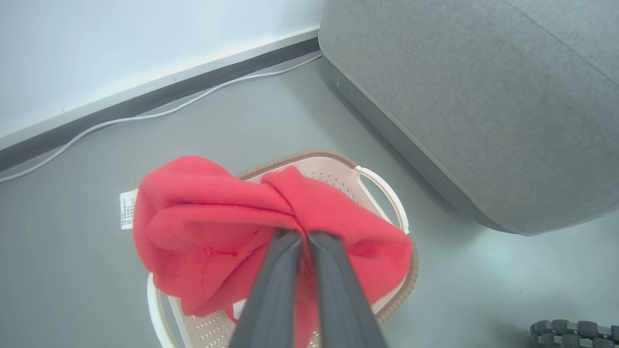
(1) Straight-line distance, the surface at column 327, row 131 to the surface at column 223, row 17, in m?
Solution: roughly 0.312 m
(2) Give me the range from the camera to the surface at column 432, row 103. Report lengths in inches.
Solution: roughly 14.0 in
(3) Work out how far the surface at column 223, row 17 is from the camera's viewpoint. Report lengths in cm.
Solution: roughly 46.2 cm
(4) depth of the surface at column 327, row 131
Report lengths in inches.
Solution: roughly 21.2 in
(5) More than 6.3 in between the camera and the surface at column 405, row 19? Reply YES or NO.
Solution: YES
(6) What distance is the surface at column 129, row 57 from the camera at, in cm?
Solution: roughly 41.6 cm
